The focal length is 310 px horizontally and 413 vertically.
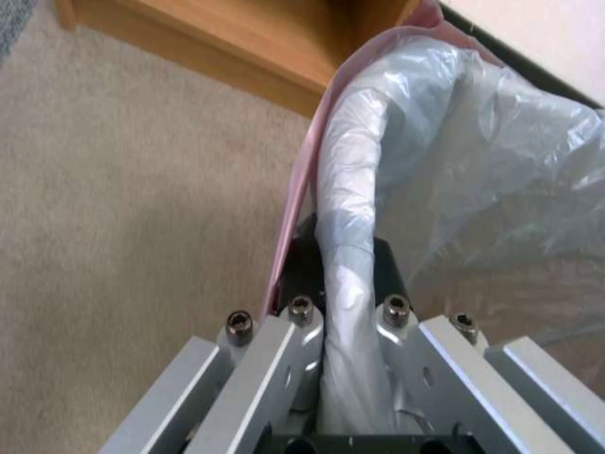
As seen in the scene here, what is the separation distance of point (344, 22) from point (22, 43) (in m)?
0.43

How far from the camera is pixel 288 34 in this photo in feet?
1.46

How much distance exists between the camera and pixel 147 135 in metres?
0.38

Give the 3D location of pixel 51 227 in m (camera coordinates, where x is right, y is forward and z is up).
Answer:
(-0.252, 0.305, -0.001)

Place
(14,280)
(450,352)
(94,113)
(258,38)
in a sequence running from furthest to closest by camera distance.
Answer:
(258,38) > (94,113) > (14,280) > (450,352)

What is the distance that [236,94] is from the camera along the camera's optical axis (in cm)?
45.1

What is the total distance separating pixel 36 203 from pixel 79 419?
16.8 centimetres

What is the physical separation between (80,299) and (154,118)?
18.5 centimetres

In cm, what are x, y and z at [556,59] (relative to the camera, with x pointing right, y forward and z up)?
(67.6, 81.2, 33.3)

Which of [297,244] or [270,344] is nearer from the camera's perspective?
[270,344]

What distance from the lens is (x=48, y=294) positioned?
0.930ft

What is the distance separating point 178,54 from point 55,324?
284 millimetres

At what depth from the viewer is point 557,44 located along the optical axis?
78.3 cm

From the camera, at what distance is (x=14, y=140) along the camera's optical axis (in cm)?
32.1

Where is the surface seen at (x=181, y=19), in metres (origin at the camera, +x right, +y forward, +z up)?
(-0.150, 0.377, 0.191)

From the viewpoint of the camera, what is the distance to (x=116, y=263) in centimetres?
31.5

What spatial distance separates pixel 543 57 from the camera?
31.82 inches

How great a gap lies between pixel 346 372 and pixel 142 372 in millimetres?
270

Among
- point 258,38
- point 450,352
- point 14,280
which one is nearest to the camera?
point 450,352

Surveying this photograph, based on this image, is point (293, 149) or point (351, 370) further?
point (293, 149)

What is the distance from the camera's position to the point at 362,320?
0.312 feet

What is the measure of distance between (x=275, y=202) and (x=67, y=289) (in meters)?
0.24

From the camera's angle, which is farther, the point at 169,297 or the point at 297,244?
the point at 169,297
